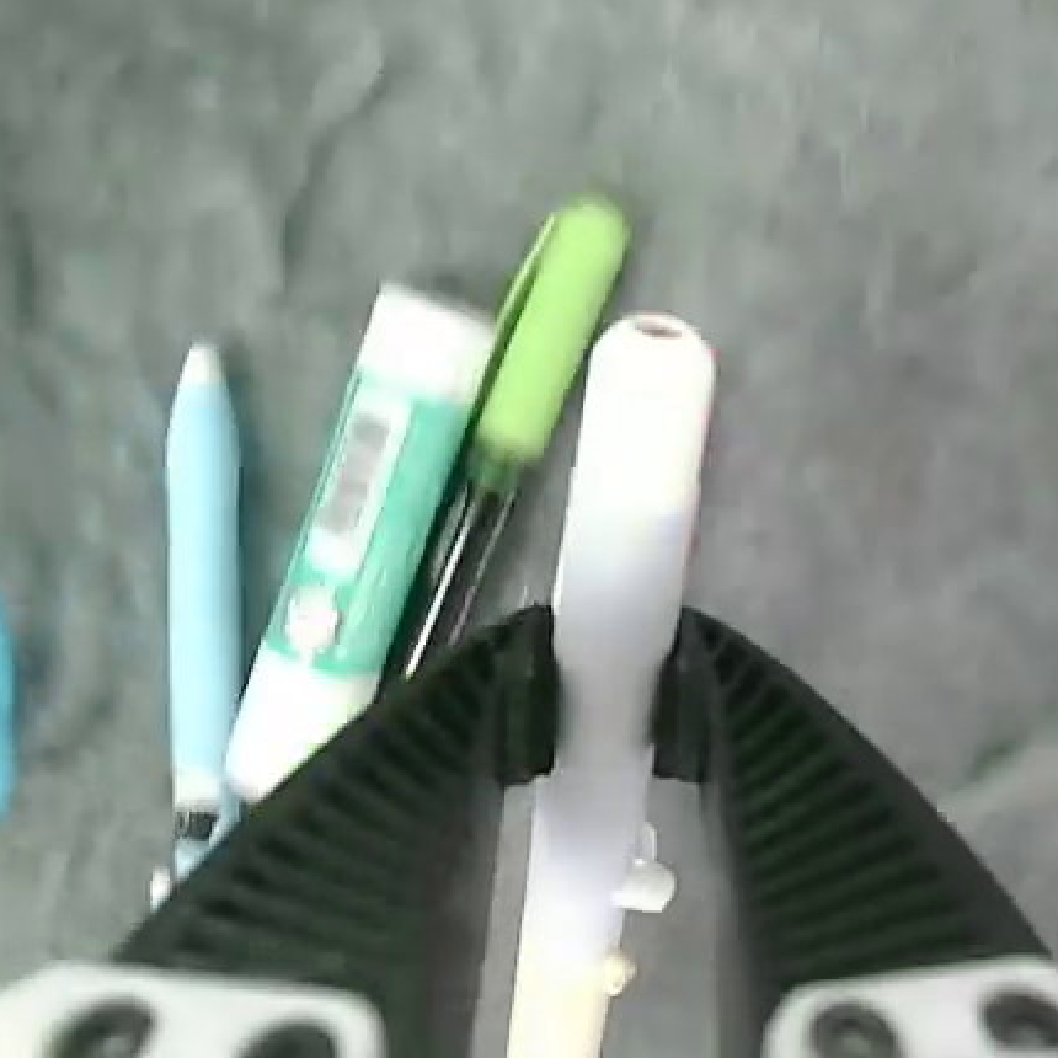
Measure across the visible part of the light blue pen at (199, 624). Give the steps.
Actual span ≈ 1.1 cm
Edge pixels: (167, 624), (238, 626)
Span in pixels = √((238 - 167)² + (626 - 624)²) = 71 px
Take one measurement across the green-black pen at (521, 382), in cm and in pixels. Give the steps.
Actual span ≈ 8.2 cm
Edge pixels: (404, 667), (597, 201)
Span in pixels = √((597 - 404)² + (667 - 201)²) = 504 px
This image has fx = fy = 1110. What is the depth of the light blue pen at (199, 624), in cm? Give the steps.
Distance = focal length · actual span / span in pixels = 1110 · 1.1 / 71 = 17.2 cm
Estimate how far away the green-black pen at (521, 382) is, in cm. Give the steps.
Distance = focal length · actual span / span in pixels = 1110 · 8.2 / 504 = 18.1 cm
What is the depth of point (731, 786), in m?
0.104
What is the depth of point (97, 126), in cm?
17.7
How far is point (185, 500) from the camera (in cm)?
18.0
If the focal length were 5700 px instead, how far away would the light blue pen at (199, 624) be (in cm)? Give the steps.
Distance = focal length · actual span / span in pixels = 5700 · 1.1 / 71 = 88.3 cm
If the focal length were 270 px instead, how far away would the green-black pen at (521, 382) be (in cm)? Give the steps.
Distance = focal length · actual span / span in pixels = 270 · 8.2 / 504 = 4.4 cm
